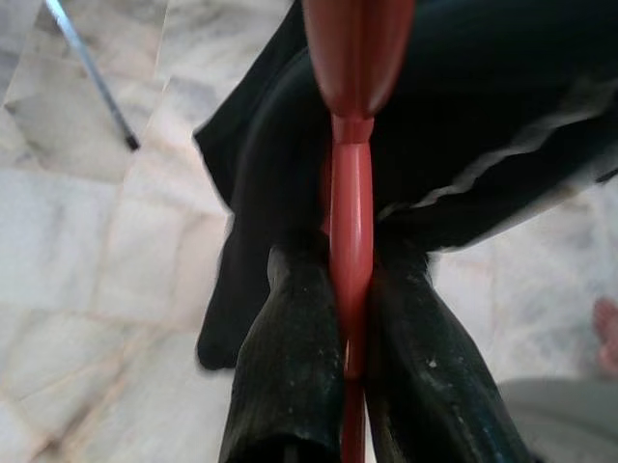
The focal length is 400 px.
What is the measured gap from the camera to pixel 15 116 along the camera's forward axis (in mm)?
872

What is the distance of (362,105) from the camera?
0.07 meters

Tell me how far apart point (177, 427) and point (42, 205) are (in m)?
0.53

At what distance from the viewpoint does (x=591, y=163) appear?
114 mm

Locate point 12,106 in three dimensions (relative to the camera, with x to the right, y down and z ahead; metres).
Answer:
(-0.683, -0.280, 0.879)

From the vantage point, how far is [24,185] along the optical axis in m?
0.81

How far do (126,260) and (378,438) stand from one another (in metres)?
0.82

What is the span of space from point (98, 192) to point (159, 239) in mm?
174

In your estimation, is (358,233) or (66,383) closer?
(358,233)

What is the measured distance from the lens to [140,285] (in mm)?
769

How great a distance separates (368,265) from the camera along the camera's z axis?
7.5 cm

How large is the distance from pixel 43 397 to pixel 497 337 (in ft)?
2.90

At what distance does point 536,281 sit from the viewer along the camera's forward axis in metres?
0.91

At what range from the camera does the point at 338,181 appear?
0.08 metres

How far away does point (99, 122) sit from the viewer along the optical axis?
0.89 metres

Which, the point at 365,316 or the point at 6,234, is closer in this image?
the point at 365,316

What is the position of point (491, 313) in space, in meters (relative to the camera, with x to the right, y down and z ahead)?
(0.394, 0.187, 0.862)

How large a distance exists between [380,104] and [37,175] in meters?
0.97

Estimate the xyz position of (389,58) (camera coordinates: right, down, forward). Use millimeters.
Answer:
(13, -30, 68)

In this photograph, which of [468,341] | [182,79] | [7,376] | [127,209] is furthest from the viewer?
[182,79]

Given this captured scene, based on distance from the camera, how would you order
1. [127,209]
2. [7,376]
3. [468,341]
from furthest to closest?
[127,209] > [7,376] > [468,341]

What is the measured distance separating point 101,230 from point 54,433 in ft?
1.23

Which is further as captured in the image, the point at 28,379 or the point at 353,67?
the point at 28,379
